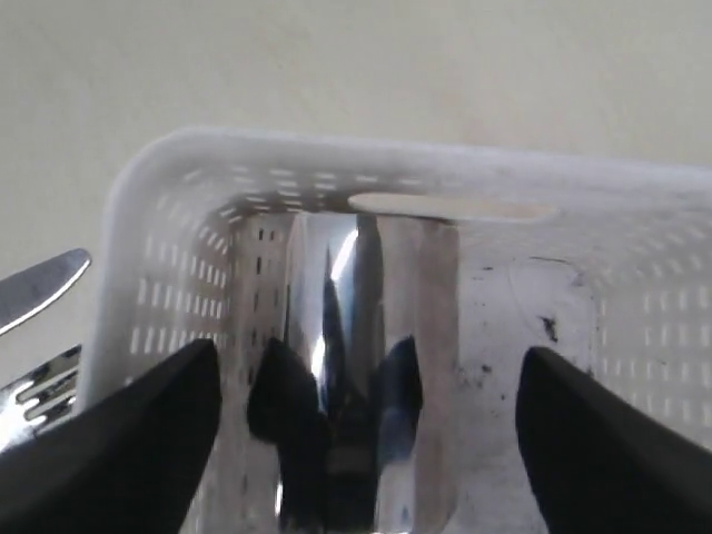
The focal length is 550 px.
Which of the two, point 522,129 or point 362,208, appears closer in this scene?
point 362,208

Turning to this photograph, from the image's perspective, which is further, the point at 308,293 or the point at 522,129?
the point at 522,129

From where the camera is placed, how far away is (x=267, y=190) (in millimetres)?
127

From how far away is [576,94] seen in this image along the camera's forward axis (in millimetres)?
205

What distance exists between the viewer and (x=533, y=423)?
0.11 m

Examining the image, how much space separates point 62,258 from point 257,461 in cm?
10.8

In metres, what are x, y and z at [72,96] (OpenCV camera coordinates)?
(-0.101, -0.053, 0.198)

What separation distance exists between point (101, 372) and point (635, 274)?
0.15 meters

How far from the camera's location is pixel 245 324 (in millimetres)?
133

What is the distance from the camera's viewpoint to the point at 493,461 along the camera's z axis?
18.4 centimetres

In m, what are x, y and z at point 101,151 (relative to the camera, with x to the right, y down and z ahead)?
(-0.090, -0.033, 0.195)

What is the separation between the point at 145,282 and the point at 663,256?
0.13 m

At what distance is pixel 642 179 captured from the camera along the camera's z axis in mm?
109

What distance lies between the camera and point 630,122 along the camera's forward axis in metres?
0.20

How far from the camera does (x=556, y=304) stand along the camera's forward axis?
7.60 inches

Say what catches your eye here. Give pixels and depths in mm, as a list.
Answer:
- cup (367,335): 128 mm

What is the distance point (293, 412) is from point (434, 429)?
0.04 metres

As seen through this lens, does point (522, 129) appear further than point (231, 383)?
Yes
